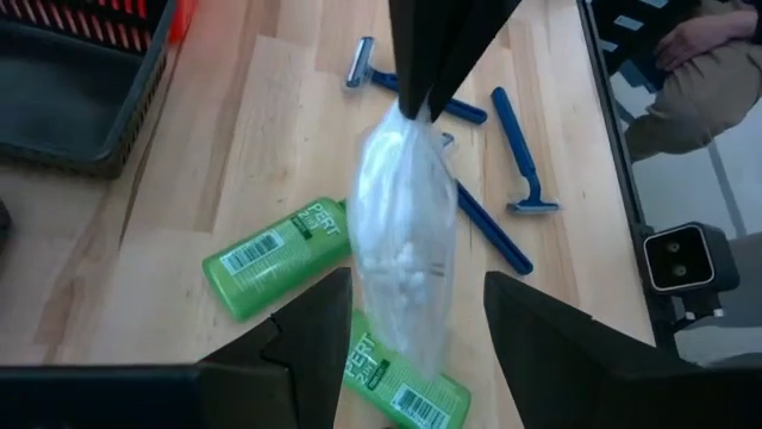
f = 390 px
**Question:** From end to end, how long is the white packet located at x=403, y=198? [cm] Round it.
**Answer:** 7 cm

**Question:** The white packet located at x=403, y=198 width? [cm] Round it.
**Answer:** 3 cm

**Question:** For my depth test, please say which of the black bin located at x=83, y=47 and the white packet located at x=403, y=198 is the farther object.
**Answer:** the black bin

